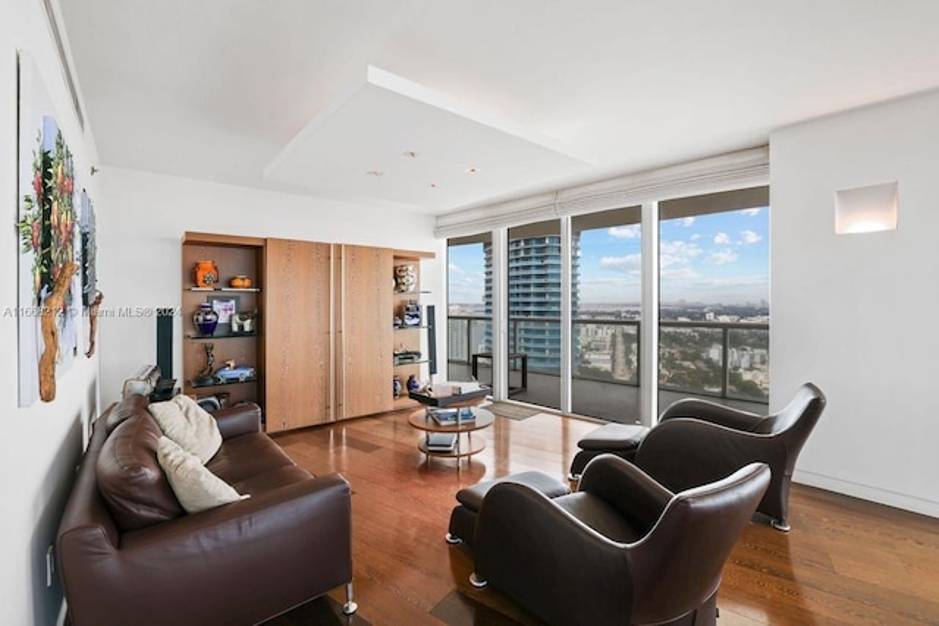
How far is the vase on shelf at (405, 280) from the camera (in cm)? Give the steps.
Opposite edges: (405, 263), (405, 293)
True span ≈ 37.1 cm
Span in the image = 293 − 263 = 30 px
Focal length ≈ 450 px
Distance from the camera = focal length × true span / span in the image = 450 × 37.1 / 30 = 556.5 cm
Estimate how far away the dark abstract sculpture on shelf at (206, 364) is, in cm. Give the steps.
Opposite edges: (210, 342), (200, 385)
True span ≈ 42.5 cm
Span in the image = √((210 − 200)² + (385 − 342)²) = 44 px
Distance from the camera = focal length × true span / span in the image = 450 × 42.5 / 44 = 434.7 cm
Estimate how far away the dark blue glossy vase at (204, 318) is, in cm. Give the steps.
Opposite edges: (205, 303), (205, 337)
True span ≈ 31.7 cm
Span in the image = 337 − 303 = 34 px
Distance from the camera = focal length × true span / span in the image = 450 × 31.7 / 34 = 419.6 cm
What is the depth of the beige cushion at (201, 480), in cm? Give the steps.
Opposite edges: (159, 438), (243, 500)
True span ≈ 38.7 cm
Span in the image = √((243 − 159)² + (500 − 438)²) = 104 px
Distance from the camera = focal length × true span / span in the image = 450 × 38.7 / 104 = 167.5 cm
